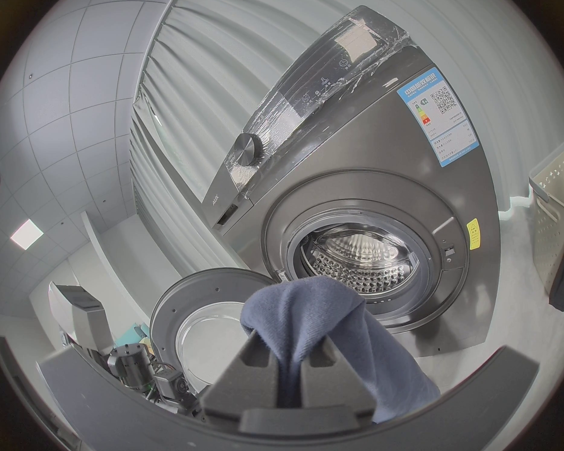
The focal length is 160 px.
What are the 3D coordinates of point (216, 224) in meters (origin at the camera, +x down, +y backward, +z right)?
(-0.003, -0.448, -0.193)

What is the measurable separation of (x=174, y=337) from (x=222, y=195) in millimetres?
401

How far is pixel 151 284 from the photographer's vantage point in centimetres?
272.7

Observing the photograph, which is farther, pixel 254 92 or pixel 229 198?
pixel 254 92

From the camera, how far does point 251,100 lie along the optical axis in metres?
0.742

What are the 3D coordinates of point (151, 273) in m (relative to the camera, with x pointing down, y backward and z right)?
(1.097, -2.840, -2.948)

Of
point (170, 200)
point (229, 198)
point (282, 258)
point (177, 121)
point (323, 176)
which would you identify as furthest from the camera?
point (170, 200)

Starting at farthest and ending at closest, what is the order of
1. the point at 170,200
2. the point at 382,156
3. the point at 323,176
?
the point at 170,200, the point at 323,176, the point at 382,156

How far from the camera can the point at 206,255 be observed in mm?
1641

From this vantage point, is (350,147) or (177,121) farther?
(177,121)

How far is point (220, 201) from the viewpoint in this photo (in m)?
0.387

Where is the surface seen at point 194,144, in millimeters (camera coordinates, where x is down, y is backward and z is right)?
(-650, -1086, -707)

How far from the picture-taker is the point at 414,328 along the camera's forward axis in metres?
0.274

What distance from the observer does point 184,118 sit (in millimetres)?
1002

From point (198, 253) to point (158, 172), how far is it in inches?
39.93

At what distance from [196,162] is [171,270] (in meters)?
3.145

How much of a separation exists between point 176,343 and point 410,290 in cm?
61.4

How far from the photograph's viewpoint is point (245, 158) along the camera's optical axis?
0.265 m

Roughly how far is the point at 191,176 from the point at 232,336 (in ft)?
4.452

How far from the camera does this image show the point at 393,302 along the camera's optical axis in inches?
12.78

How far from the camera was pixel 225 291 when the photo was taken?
371 mm

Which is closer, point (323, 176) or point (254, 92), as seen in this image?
point (323, 176)

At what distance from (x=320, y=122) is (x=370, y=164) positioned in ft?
0.294
